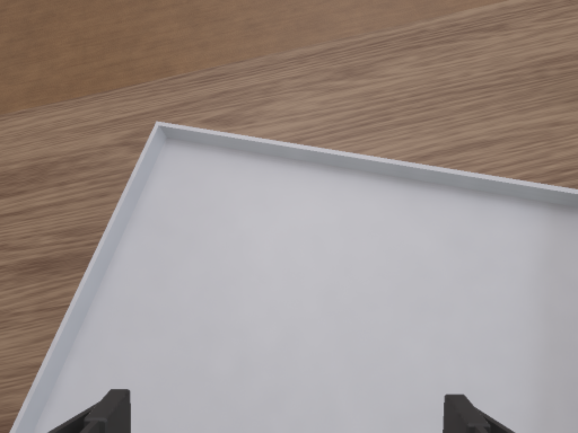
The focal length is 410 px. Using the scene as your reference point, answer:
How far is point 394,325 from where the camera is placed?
243 mm

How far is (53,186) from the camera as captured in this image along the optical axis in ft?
1.048

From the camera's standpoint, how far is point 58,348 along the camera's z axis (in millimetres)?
250

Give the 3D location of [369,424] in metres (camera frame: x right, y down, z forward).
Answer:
(0.044, 0.114, 0.224)

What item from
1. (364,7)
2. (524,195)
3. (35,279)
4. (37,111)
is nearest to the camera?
(524,195)

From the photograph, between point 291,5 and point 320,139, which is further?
point 291,5

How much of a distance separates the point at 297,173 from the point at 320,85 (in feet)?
0.274

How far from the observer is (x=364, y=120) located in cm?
30.8

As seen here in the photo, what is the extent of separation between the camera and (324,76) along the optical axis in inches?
13.01

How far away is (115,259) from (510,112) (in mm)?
300

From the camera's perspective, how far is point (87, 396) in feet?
0.815

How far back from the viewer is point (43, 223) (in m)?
0.307

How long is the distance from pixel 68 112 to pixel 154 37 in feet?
4.195

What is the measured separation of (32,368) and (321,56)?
0.309m

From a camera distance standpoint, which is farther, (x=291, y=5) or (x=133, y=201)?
(x=291, y=5)

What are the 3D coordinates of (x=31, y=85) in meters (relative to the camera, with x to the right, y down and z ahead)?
(-0.911, -0.464, 1.445)

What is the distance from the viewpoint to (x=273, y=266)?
26.7 cm

